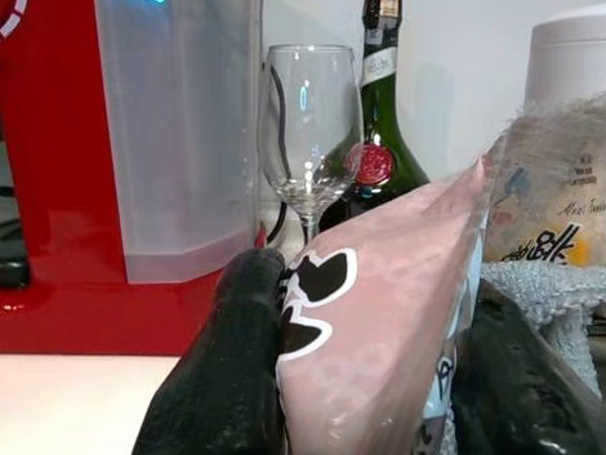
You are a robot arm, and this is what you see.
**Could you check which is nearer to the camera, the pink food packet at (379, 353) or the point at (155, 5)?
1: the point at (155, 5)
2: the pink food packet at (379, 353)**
2: the pink food packet at (379, 353)

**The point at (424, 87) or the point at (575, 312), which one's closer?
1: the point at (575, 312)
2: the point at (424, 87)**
1: the point at (575, 312)

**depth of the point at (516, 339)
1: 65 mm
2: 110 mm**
1: 65 mm

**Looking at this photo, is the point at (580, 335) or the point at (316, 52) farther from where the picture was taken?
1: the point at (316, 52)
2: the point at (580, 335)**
1: the point at (316, 52)

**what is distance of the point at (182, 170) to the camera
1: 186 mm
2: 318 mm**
2: 318 mm

